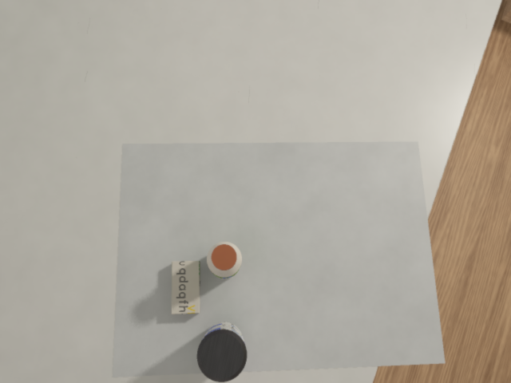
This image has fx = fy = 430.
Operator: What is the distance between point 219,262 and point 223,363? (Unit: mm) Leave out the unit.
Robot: 111
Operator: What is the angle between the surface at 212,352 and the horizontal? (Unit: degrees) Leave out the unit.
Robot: 0
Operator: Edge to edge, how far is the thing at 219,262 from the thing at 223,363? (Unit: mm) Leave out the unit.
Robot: 57
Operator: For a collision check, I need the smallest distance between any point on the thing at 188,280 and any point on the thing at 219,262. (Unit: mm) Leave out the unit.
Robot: 12
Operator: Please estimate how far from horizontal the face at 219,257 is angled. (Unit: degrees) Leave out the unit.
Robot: 0
